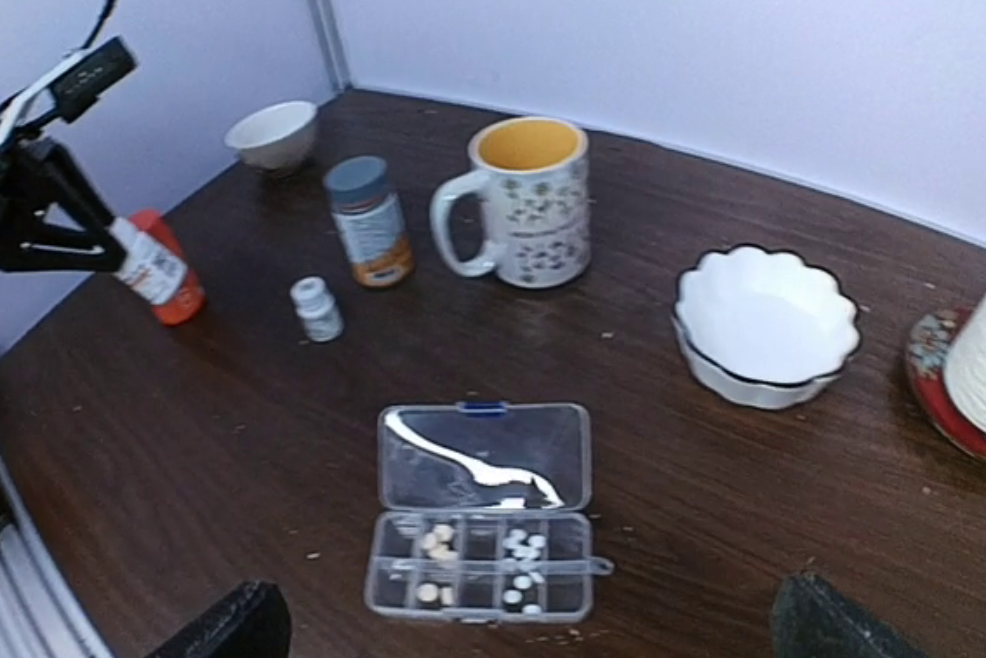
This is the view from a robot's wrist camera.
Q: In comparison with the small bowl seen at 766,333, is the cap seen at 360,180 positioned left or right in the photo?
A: left
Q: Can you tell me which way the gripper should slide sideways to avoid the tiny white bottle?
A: right
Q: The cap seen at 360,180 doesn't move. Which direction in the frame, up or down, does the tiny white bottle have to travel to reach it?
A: up
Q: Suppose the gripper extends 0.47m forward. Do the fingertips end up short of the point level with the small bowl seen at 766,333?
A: nope
